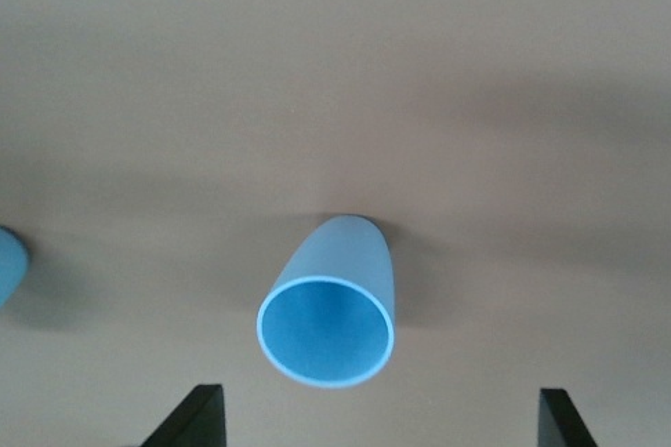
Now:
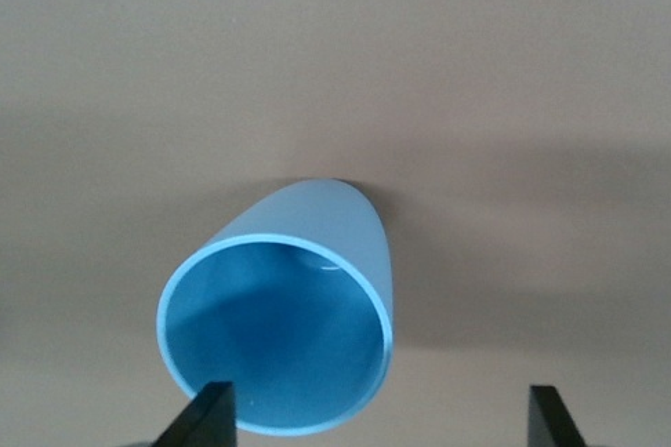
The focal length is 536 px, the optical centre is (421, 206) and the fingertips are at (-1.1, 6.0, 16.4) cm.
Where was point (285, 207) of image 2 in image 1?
[324, 248]
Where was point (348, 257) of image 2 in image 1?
[371, 290]
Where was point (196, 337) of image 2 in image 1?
[275, 334]
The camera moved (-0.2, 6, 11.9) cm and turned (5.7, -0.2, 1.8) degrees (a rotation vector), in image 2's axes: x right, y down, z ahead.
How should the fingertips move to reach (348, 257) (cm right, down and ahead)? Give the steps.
Match in image 1: (371, 290)
Lens distortion: small
Corrected for the turn = (371, 290) rotated by (-5.7, 0.2, -1.8) degrees = (375, 347)
Shift in y = 347 − 257 = 90 px
Pixels from centre = 347 − 206 = 141 px
Depth = (focal length × move down − pixels from centre × move ahead) / shift = (536 × 6 − 141 × 11.9) / 90 = (3216 − 1677.9) / 90 = 1538.1 / 90 = 17.1 cm
Right of the camera = (x − centre x) × depth / focal length = (348 − 421) × 17.1 / 536 = -2.3 cm
Down from the camera = (y − centre y) × depth / focal length = (257 − 206) × 17.1 / 536 = 1.6 cm
From the fingertips = (right, down, depth) − fingertips = (-2.3, 1.6, 17.1) − (-1.1, 6.0, 16.4) = (-1.2, -4.4, 0.7) cm
Between the fingers? no
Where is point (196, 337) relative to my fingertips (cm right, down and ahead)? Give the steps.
Match in image 1: (275, 334)
Lens distortion: small
Corrected for the turn = (275, 334) rotated by (-5.7, 0.2, -1.8) degrees = (278, 396)
Shift in x = 278 − 196 = 82 px
Pixels from centre = 278 − 421 = -143 px
Depth = (focal length × move right − pixels from centre × move ahead) / shift = (536 × (-0.2) − (-143) × 11.9) / 82 = (-107.2 − (-1701.7)) / 82 = 1594.5 / 82 = 19.4 cm
Right of the camera = (x − centre x) × depth / focal length = (196 − 421) × 19.4 / 536 = -8.1 cm
Down from the camera = (y − centre y) × depth / focal length = (337 − 206) × 19.4 / 536 = 4.7 cm
From the fingertips = (right, down, depth) − fingertips = (-8.1, 4.7, 19.4) − (-1.1, 6.0, 16.4) = (-7.0, -1.3, 3.0) cm
Between the fingers? no
